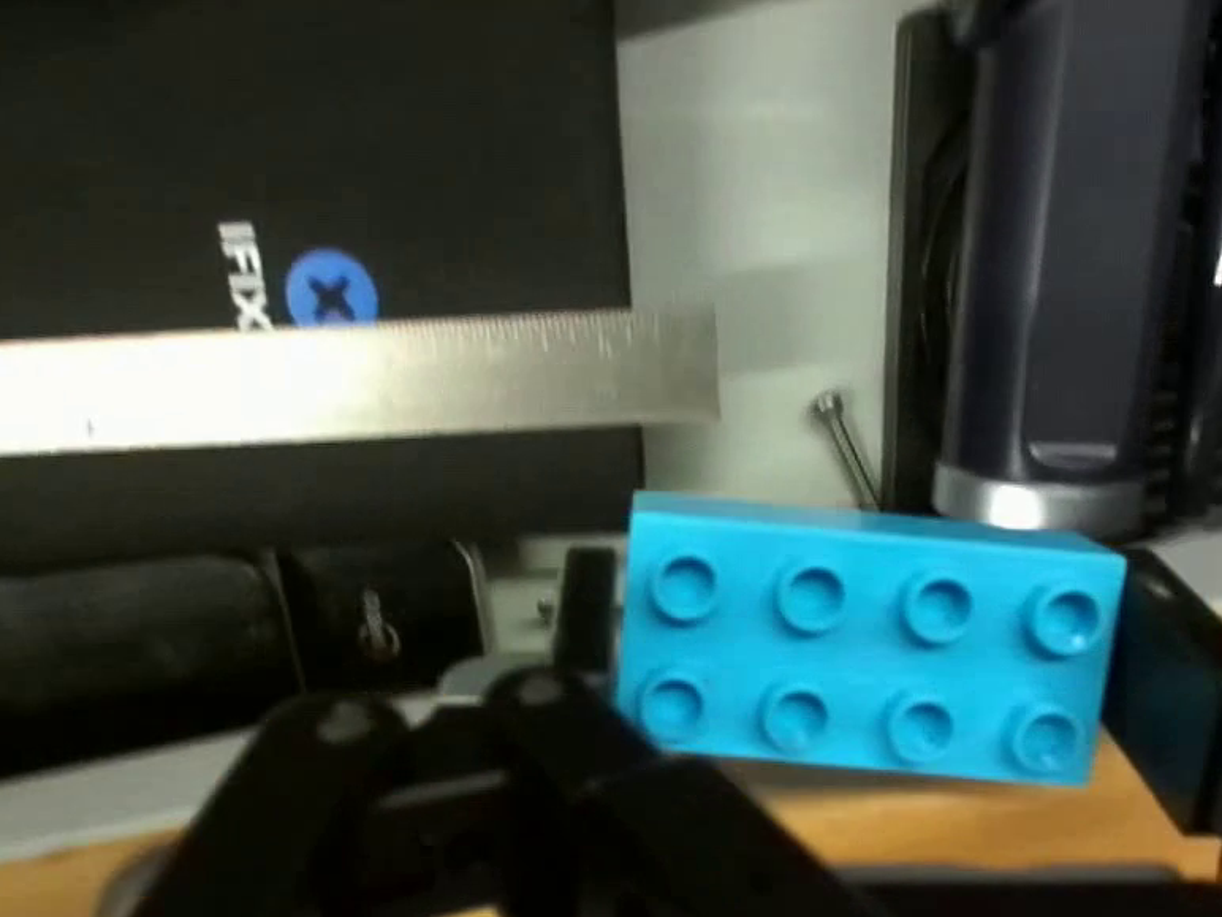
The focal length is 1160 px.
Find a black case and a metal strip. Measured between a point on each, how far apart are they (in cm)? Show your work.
Black case: pixel (2, 144), depth ≈ 25.7 cm
Metal strip: pixel (551, 369), depth ≈ 27.0 cm
Offset in the image plane ≈ 13.0 cm
Depth offset = 27.0 − 25.7 = 1.3 cm
Total distance = √(offset in the image plane² + depth offset²) = √(13.0² + 1.3²) = 13.1 cm
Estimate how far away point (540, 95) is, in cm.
25.5
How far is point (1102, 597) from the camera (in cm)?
14.8
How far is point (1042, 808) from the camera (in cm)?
17.0
